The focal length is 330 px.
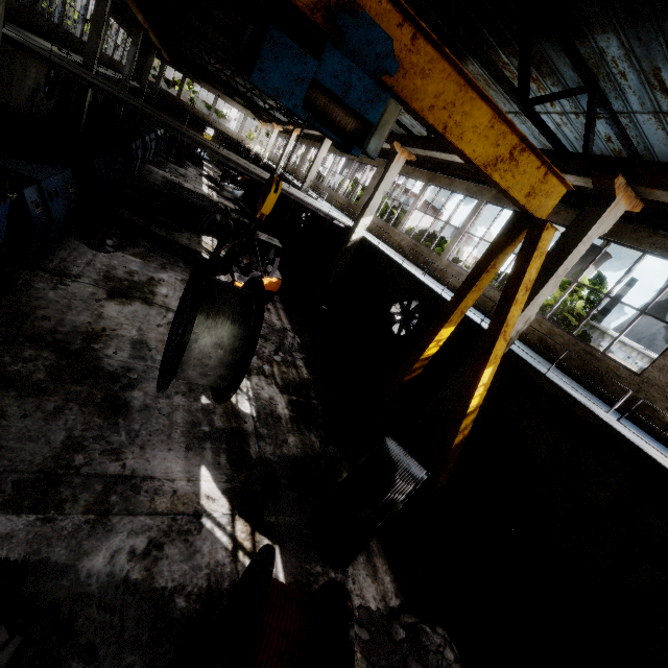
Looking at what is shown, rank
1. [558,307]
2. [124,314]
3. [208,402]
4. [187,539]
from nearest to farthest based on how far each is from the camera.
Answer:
[187,539] < [208,402] < [124,314] < [558,307]

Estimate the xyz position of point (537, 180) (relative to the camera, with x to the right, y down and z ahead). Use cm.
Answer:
(340, -257, 559)

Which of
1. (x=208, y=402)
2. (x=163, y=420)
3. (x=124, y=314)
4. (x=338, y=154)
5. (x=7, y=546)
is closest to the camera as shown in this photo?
(x=7, y=546)

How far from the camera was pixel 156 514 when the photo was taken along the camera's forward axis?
4848mm

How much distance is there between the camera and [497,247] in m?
6.50

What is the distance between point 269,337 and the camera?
35.8 ft

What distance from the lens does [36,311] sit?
6949mm

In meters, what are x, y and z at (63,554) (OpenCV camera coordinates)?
(-3.21, 2.62, 3.96)

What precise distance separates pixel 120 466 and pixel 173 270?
326 inches

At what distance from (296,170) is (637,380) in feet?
116

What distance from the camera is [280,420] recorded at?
7977 mm

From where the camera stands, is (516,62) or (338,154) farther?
(338,154)

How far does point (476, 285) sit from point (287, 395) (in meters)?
5.38

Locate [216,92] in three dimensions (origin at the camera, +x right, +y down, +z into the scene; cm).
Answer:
(-1540, -3170, 4381)

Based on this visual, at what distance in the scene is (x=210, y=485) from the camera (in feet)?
18.5

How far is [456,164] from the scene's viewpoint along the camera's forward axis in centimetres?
1491

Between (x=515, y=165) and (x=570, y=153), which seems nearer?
(x=515, y=165)

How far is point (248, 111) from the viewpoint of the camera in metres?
46.0

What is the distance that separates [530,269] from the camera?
19.4 ft

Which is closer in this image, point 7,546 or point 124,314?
point 7,546

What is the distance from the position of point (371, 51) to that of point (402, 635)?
7.77 metres

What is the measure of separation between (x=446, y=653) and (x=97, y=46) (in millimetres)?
25498

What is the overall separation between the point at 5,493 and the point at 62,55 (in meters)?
18.5
